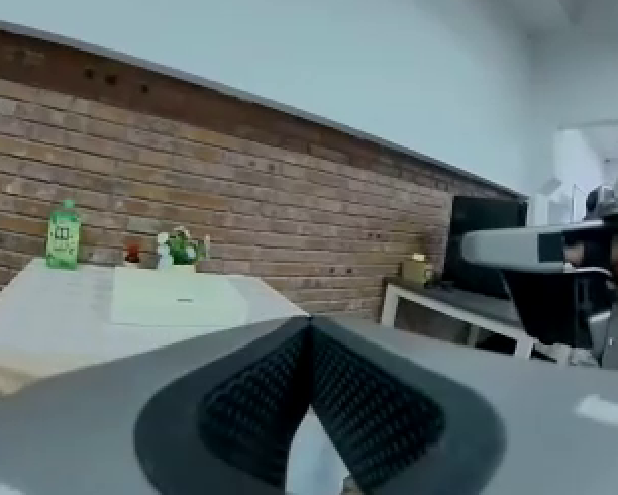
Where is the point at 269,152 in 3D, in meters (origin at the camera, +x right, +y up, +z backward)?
(-0.161, 0.377, -1.171)

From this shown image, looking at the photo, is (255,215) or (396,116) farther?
(396,116)

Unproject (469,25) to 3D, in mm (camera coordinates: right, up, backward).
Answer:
(1178, 1531, -1636)

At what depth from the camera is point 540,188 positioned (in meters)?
2.503

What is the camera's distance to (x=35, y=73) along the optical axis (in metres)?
0.662

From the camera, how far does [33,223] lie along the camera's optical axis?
0.775m

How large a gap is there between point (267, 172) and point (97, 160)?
623 millimetres

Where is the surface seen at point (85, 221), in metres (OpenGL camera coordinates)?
(-0.720, 0.053, -0.865)

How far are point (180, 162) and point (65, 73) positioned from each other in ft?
1.627

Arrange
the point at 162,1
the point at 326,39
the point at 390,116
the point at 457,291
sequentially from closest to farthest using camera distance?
the point at 162,1, the point at 326,39, the point at 390,116, the point at 457,291

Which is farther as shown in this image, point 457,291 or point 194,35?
point 457,291

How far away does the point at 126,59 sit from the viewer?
735 mm

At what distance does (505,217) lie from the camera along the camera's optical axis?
53.68 inches

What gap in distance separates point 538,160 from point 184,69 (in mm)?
3150

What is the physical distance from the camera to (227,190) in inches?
43.66

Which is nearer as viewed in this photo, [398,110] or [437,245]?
[398,110]

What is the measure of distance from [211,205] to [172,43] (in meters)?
0.575

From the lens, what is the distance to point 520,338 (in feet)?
3.487

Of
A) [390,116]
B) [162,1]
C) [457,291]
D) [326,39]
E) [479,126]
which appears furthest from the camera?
[479,126]

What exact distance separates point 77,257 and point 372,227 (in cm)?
128.2

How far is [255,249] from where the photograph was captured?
122.0cm

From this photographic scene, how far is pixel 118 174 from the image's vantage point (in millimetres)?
890

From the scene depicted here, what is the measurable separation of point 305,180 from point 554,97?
9.496 feet
